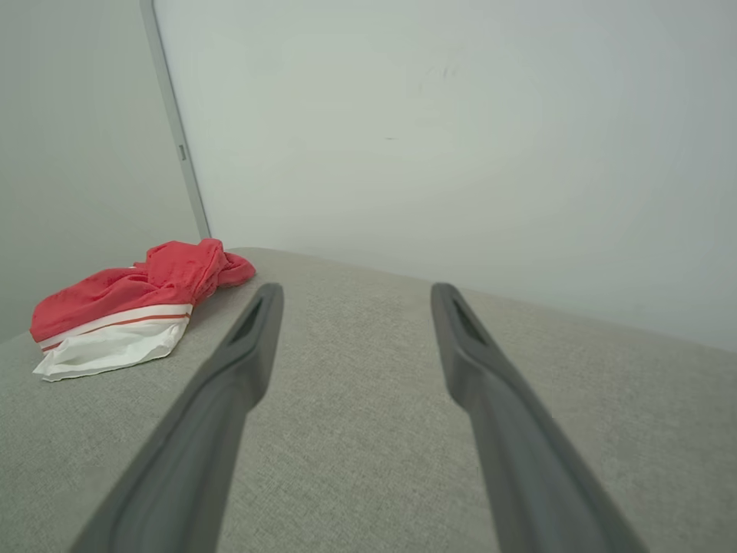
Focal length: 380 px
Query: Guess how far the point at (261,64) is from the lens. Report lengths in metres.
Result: Depth: 0.716m.
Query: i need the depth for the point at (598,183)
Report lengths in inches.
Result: I'd estimate 18.7in.
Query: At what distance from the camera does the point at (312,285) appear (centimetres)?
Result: That's 48.6cm.
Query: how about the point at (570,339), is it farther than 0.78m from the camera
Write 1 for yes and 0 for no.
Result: 0
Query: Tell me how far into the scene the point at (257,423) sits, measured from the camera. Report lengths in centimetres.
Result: Roughly 27.2cm.
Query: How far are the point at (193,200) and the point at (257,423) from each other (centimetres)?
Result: About 87.5cm.
